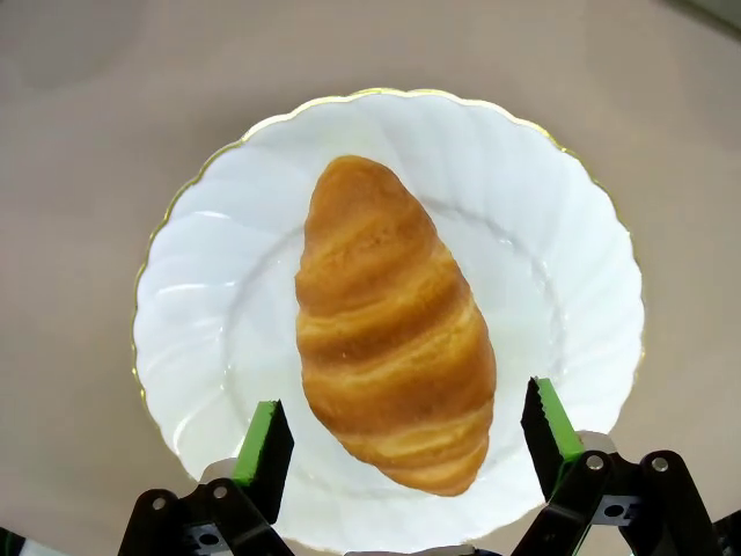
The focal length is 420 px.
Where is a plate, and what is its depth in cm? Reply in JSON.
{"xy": [556, 231], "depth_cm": 14.8}
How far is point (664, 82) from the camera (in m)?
0.14
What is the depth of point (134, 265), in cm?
15.9
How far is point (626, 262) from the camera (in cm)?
15.2
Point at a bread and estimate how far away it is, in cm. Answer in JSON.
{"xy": [389, 324], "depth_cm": 12.4}
